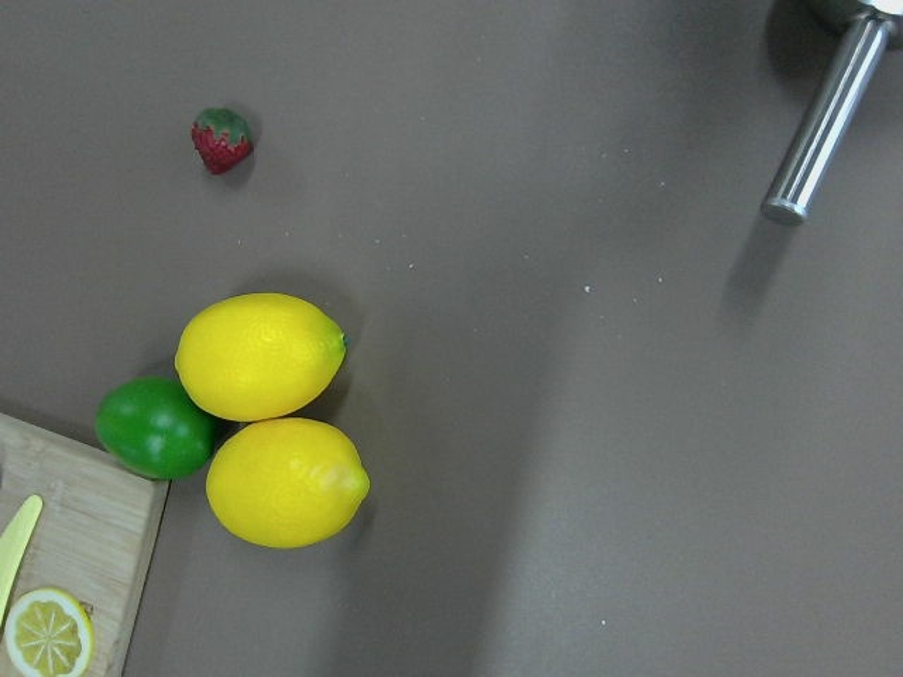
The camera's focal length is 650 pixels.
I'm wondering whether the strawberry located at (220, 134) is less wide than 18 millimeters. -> No.
